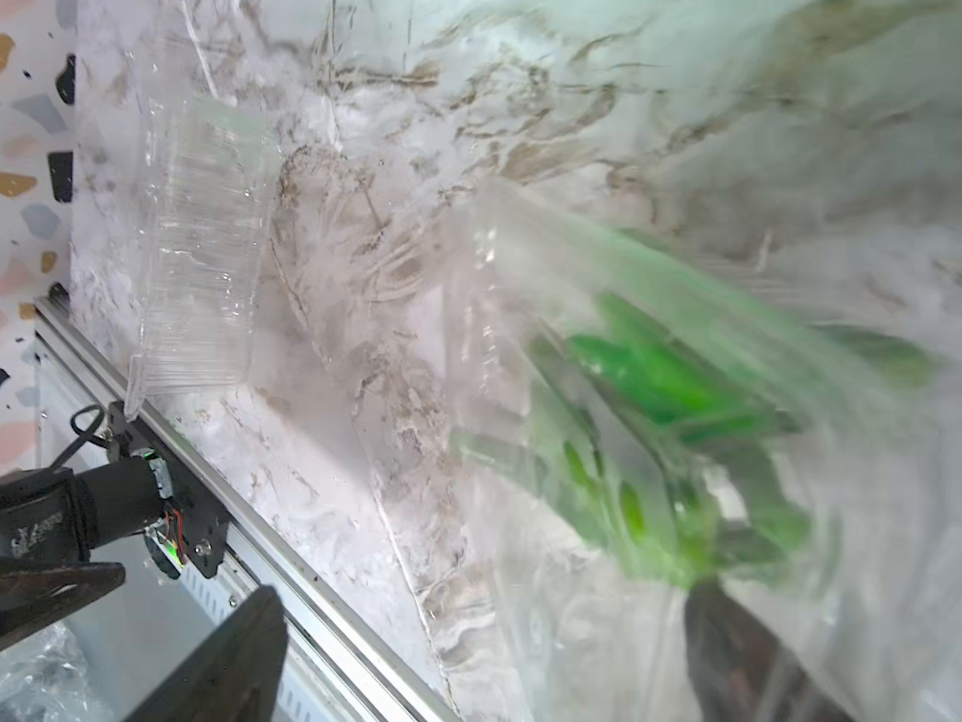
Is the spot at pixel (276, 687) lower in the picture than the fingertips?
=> Yes
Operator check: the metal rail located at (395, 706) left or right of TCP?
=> Left
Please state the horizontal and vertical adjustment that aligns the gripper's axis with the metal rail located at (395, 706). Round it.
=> 6 centimeters left, 28 centimeters down
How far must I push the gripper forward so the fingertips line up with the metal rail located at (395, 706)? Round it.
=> Approx. 13 centimeters
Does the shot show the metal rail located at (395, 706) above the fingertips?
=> No
